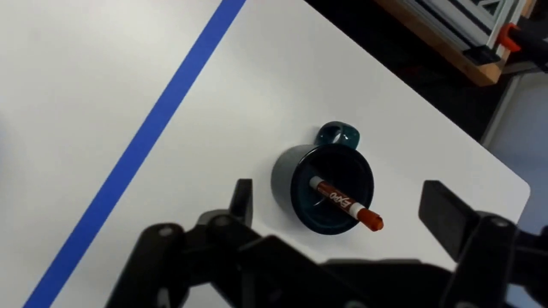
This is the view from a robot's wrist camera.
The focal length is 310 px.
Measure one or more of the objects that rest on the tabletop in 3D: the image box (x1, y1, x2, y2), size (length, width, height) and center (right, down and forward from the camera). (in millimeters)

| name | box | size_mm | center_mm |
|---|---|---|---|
| dark teal mug | [271, 121, 374, 235] | [118, 100, 95] | [50, 26, 386] |

